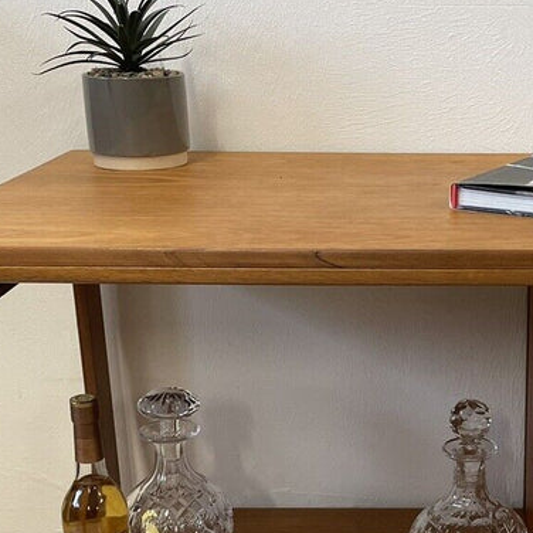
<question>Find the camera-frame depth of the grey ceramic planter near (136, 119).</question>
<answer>1.55 m</answer>
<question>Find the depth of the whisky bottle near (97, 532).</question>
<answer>1.53 m</answer>
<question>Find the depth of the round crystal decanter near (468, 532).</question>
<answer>1.57 m</answer>
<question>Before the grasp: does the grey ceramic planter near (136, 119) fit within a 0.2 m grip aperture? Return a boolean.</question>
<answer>true</answer>
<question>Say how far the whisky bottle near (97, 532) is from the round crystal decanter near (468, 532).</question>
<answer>0.36 m</answer>
